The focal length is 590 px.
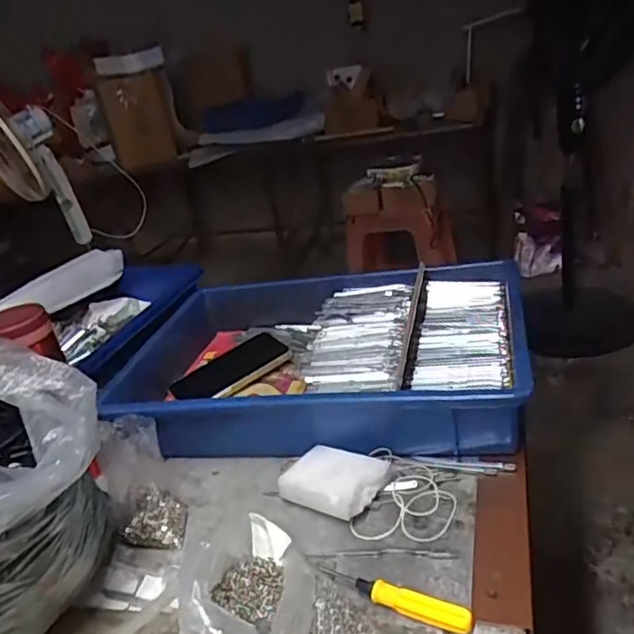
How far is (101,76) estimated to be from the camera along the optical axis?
187.0 centimetres

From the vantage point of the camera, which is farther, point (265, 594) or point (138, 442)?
point (138, 442)

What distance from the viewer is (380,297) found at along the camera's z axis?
713 millimetres

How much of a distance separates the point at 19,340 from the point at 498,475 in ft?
1.44

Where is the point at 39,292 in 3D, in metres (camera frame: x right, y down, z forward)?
(-0.427, -0.038, 0.908)

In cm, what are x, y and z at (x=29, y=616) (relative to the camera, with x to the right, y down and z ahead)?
(-18.8, 19.6, 38.5)

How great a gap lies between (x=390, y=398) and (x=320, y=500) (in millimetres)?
103

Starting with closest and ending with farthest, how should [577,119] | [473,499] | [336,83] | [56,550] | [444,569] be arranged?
[56,550] → [444,569] → [473,499] → [577,119] → [336,83]

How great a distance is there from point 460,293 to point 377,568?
0.35 m

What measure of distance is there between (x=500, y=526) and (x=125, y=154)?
2.07 m

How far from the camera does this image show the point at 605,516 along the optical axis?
3.842 feet

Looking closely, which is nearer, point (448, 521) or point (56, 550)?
point (56, 550)

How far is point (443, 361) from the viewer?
57.9 centimetres

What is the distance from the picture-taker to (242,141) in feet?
6.46

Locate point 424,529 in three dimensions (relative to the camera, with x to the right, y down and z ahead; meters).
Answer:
(0.085, 0.168, 0.465)

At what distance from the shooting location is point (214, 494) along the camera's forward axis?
55.2 centimetres

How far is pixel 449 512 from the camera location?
475 mm

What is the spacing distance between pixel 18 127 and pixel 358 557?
165.9 cm

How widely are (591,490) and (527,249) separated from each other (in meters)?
1.06

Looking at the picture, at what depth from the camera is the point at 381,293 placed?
71.7 centimetres

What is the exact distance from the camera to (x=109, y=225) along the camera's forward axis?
78.91 inches

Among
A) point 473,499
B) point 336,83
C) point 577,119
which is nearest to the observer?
point 473,499
